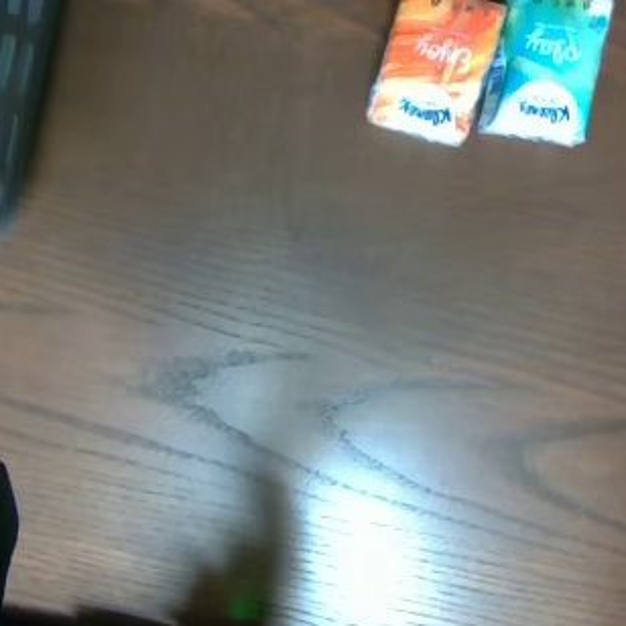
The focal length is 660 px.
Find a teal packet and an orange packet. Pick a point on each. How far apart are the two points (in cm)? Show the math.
Teal packet: pixel (545, 70), depth ≈ 32.5 cm
Orange packet: pixel (446, 33), depth ≈ 33.0 cm
Difference across the image ≈ 5.2 cm
Depth difference = 33.0 − 32.5 = 0.5 cm
Distance = √(difference across the image² + depth difference²) = √(5.2² + 0.5²) = 5.2 cm
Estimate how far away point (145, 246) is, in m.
0.384
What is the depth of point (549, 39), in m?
0.324
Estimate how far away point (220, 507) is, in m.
0.402
